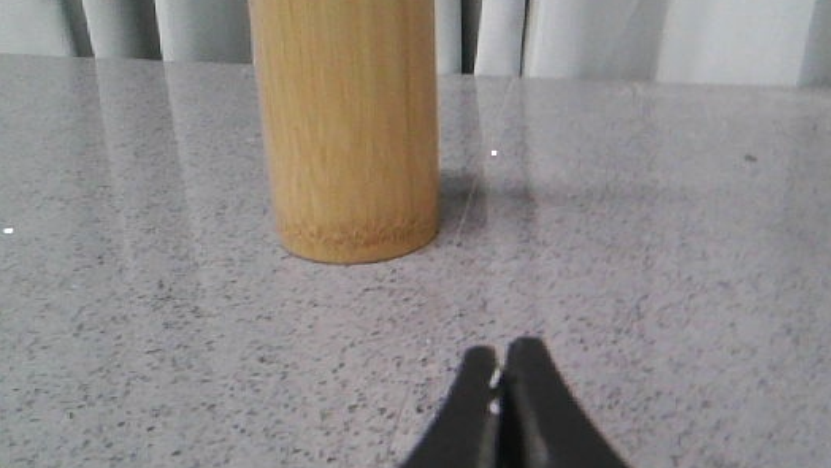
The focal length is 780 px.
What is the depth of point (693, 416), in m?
0.260
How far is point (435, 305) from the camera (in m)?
0.322
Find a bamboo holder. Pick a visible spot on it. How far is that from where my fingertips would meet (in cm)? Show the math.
Where the fingertips would meet: pixel (519, 402), depth: about 11.7 cm
Bamboo holder: pixel (340, 19), depth: about 30.9 cm
Ahead = object depth - fingertip depth = 30.9 - 11.7 = 19.2 cm
Right of the fingertips: about -6.6 cm
Down from the fingertips: about -9.8 cm
Straight-line distance = sqrt(ahead^2 + right^2 + down^2) = sqrt(19.2^2 + (-6.6)^2 + (-9.8)^2) = 22.5 cm
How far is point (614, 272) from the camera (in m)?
0.351
